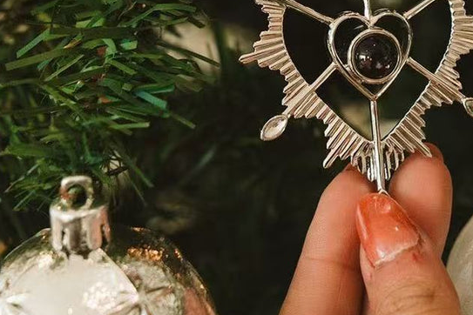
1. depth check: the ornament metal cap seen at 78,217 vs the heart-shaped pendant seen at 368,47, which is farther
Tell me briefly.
The heart-shaped pendant is farther.
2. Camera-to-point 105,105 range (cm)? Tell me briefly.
33.0 cm or so.
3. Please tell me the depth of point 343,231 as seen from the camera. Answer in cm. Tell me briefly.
Around 35.9 cm.
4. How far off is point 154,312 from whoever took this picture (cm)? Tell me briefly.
31.5 cm or so.
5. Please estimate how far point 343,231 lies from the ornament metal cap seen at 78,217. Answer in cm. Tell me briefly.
Somewhere around 7.8 cm.
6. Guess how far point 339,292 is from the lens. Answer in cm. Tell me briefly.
35.8 cm from the camera.
